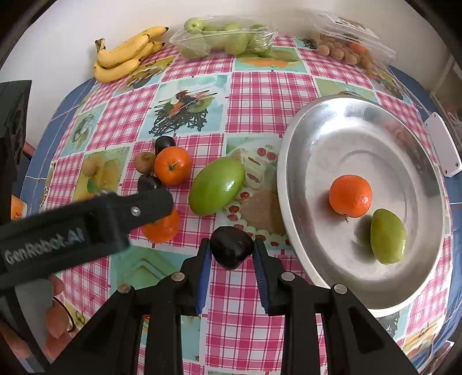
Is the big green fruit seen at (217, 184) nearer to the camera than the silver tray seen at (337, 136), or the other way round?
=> The big green fruit
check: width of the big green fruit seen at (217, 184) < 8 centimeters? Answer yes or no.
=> Yes
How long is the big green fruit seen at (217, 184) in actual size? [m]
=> 0.056 meters
